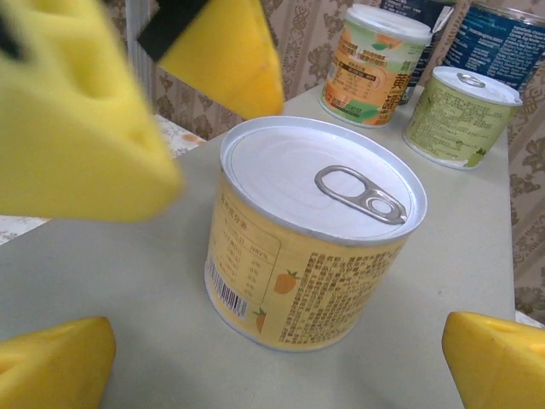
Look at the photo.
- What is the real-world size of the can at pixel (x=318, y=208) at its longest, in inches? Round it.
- 4 inches
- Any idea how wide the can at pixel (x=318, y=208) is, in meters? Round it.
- 0.06 meters
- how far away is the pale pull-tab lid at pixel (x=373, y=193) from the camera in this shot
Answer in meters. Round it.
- 0.11 meters
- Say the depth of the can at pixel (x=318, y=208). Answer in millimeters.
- 100 millimeters
